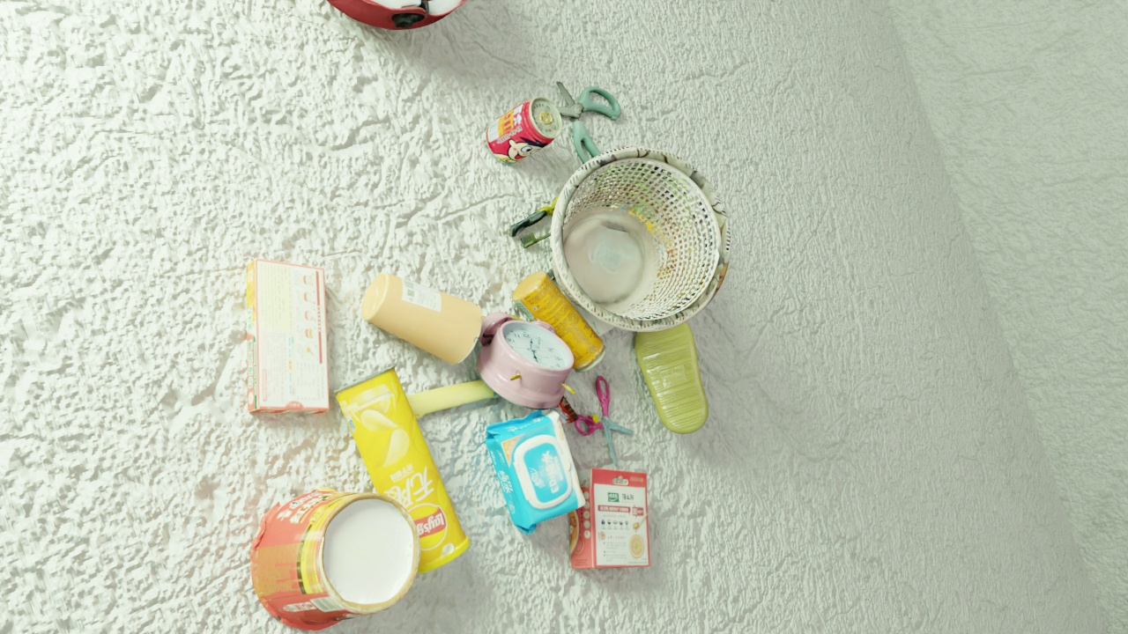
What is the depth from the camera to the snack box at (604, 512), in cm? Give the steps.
Edges: (606, 468), (606, 568)
Physical size across the line of sight ≈ 13.4 cm
Apparent size = 568 − 468 = 100 px
Focal length ≈ 810 px
Distance from the camera = focal length × physical size / apparent size = 810 × 13.4 / 100 = 108.5 cm
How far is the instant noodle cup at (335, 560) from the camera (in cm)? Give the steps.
Edges: (250, 558), (420, 558)
Physical size across the line of sight ≈ 16.3 cm
Apparent size = 420 − 250 = 170 px
Distance from the camera = focal length × physical size / apparent size = 810 × 16.3 / 170 = 77.7 cm
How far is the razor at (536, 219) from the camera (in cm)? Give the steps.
Edges: (509, 232), (557, 201)
Physical size across the line of sight ≈ 8.1 cm
Apparent size = √((557 − 509)² + (232 − 201)²) = 57 px
Distance from the camera = focal length × physical size / apparent size = 810 × 8.1 / 57 = 115.1 cm
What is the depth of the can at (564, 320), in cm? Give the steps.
Edges: (522, 279), (597, 363)
Physical size across the line of sight ≈ 15.3 cm
Apparent size = √((597 − 522)² + (363 − 279)²) = 113 px
Distance from the camera = focal length × physical size / apparent size = 810 × 15.3 / 113 = 109.7 cm
